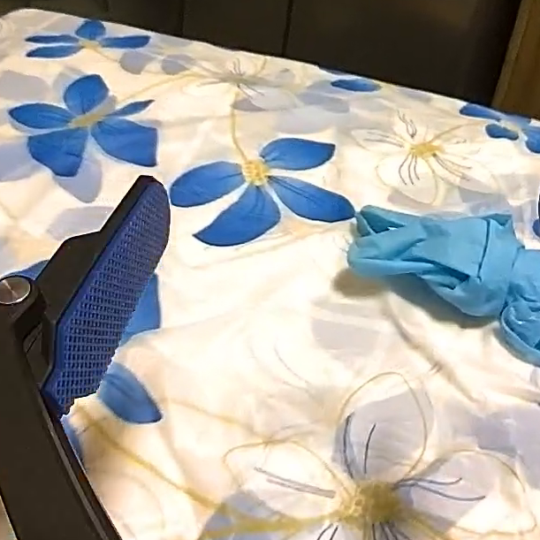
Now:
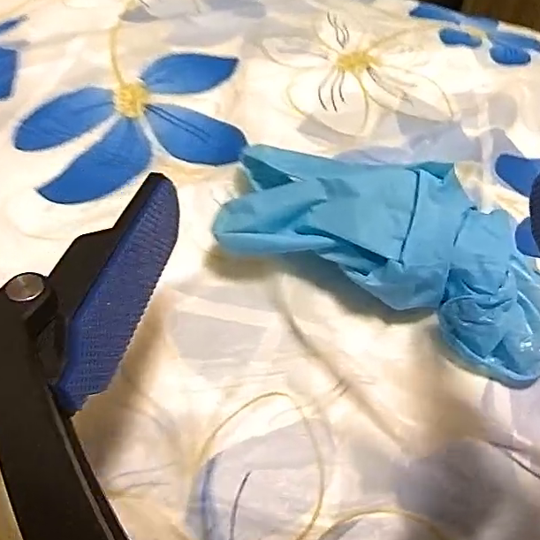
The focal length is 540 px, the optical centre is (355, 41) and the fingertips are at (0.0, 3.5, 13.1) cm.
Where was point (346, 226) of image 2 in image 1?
[441, 254]
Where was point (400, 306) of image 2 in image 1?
[474, 312]
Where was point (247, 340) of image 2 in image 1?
[368, 338]
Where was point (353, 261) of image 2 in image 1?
[445, 279]
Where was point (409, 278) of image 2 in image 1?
[483, 290]
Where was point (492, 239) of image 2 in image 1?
[537, 265]
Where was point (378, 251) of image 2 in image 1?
[463, 271]
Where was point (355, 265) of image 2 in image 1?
[446, 282]
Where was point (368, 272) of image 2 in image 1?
[454, 286]
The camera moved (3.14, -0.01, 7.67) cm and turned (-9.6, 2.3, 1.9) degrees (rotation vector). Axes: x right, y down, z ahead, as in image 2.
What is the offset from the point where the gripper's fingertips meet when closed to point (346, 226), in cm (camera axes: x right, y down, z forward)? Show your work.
Match in image 1: (441, 254)
Lens distortion: too large to triangulate
Estimated depth: about 14.7 cm
Right of the camera: about -0.3 cm
Down from the camera: about 5.3 cm
Offset = (right, down, depth) - fingertips = (-0.3, 5.3, 14.7) - (0.0, 3.5, 13.1) = (-0.3, 1.8, 1.6) cm
Between the fingers? no
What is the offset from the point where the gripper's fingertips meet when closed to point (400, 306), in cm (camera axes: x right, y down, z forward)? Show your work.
Match in image 1: (474, 312)
Lens distortion: too large to triangulate
Estimated depth: about 14.6 cm
Right of the camera: about 1.3 cm
Down from the camera: about 7.9 cm
Offset = (right, down, depth) - fingertips = (1.3, 7.9, 14.6) - (0.0, 3.5, 13.1) = (1.3, 4.4, 1.5) cm
Between the fingers? no
